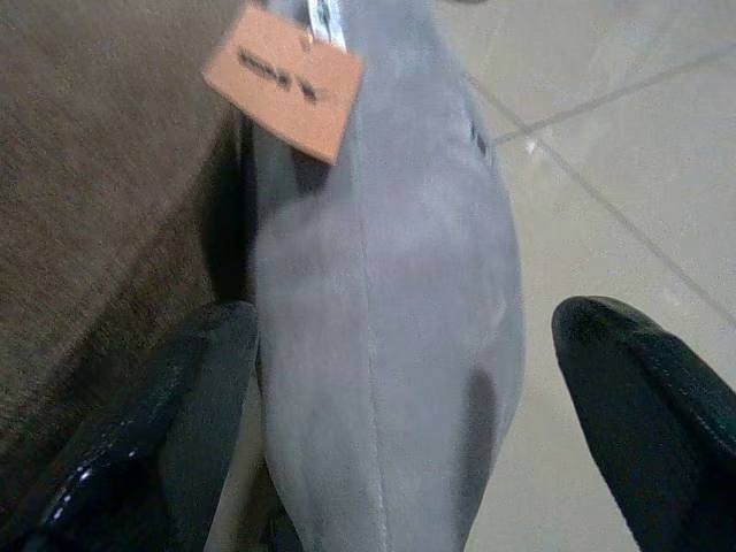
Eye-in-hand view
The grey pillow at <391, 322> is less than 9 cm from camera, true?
nope
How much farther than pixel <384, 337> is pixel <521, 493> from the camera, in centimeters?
31.5 cm
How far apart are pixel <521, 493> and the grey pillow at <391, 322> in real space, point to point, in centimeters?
39.0 cm
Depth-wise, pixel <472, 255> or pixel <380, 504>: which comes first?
pixel <380, 504>
